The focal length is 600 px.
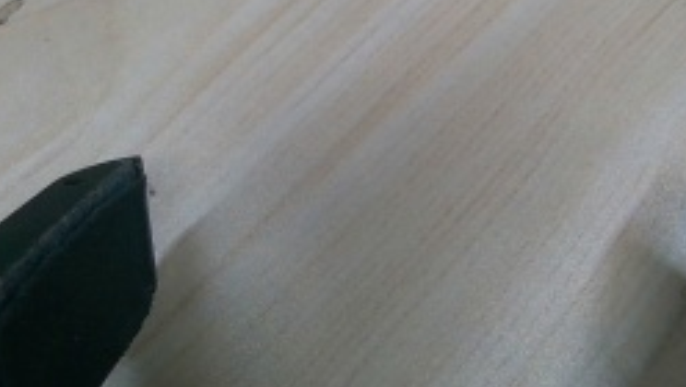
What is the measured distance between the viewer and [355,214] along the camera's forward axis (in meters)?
0.111

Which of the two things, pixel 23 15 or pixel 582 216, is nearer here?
pixel 582 216

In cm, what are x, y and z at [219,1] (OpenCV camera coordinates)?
(-2.7, -4.2, 13.0)

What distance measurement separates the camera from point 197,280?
0.352 ft

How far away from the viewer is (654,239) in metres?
0.106

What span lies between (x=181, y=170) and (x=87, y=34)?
40mm

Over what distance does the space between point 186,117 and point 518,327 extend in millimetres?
73

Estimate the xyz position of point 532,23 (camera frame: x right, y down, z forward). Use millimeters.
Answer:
(41, -37, 124)

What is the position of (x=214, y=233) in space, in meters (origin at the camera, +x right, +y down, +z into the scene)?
(-0.023, 0.007, 0.110)

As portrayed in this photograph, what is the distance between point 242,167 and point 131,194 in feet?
0.111

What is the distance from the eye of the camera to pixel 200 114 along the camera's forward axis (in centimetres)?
11.9

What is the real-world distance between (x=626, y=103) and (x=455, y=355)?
0.061 metres

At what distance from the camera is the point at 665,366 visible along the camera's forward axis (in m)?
0.098

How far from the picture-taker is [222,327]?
104mm

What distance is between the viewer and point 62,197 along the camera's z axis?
7.6cm

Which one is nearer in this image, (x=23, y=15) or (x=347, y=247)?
(x=347, y=247)

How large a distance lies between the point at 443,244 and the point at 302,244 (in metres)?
0.025

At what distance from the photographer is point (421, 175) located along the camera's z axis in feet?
0.370

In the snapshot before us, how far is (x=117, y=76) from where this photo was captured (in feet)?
0.405
